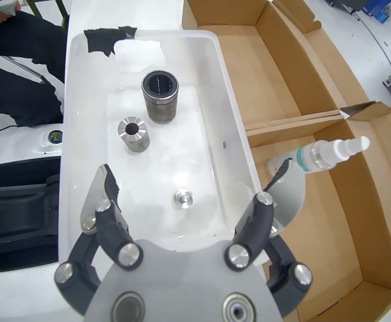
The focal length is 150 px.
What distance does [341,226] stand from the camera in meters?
0.247

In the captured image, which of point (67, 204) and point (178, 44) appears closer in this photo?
point (67, 204)

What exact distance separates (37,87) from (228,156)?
0.628 m

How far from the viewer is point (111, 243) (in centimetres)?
6.5

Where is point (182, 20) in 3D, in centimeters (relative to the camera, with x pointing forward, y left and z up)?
(32.2, 1.9, 30.6)

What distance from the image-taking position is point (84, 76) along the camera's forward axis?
195 mm

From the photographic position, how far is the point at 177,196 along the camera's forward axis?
0.224 metres

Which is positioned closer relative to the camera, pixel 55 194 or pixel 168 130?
pixel 168 130

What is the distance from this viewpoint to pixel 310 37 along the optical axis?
40.8 cm

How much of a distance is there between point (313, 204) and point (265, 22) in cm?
43.2

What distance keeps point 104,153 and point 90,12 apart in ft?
1.195

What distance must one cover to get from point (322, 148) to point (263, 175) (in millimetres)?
104

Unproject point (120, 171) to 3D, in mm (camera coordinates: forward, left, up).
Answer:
(229, 112, -29)

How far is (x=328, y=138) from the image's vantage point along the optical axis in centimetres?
27.0

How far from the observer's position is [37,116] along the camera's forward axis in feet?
1.464

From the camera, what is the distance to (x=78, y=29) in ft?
0.979

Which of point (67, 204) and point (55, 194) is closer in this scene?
point (67, 204)

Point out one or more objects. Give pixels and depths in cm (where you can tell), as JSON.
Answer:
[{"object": "short metal cylinder", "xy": [133, 133], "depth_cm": 21.0}, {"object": "taller dark bearing sleeve", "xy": [160, 97], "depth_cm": 19.5}, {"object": "clear tray", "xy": [232, 100]}]
